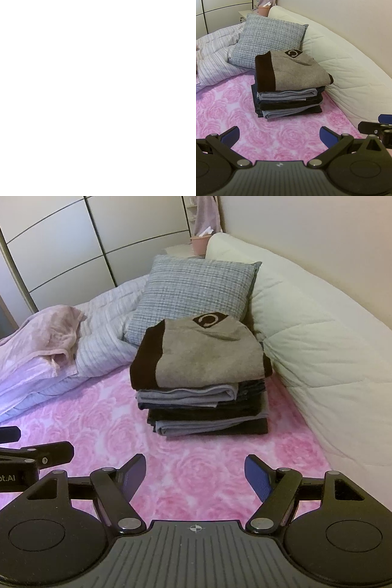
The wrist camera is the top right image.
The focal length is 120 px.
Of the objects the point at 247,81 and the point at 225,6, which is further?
the point at 225,6

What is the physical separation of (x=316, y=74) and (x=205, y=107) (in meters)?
0.611

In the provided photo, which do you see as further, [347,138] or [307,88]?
[307,88]

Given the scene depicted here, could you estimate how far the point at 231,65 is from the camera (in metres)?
0.664

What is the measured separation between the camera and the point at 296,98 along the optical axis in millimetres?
480

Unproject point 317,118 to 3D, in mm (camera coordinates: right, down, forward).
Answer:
(115, 98, 585)

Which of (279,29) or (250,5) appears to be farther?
(250,5)

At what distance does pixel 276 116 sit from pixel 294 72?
0.225 meters

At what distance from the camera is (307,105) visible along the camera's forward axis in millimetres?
535

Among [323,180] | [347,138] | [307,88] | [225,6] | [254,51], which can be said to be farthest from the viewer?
[225,6]

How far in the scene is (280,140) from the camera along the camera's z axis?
1.688 feet

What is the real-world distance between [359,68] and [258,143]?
23.23 inches

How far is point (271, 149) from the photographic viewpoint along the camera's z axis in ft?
1.590

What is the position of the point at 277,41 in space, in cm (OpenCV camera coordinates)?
(-9.0, -32.7, 64.4)

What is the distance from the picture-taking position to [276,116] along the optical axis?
0.554m

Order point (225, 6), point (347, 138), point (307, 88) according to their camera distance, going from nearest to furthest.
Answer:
point (347, 138) < point (307, 88) < point (225, 6)

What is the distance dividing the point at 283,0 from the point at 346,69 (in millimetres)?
1154

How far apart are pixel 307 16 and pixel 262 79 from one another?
0.851 m

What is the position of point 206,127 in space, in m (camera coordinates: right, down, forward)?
(-0.439, 0.155, 0.489)

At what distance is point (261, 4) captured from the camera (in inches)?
47.44

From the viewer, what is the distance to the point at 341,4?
1.896 ft

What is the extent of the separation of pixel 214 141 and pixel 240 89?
0.656m

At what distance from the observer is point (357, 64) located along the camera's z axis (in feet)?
1.735
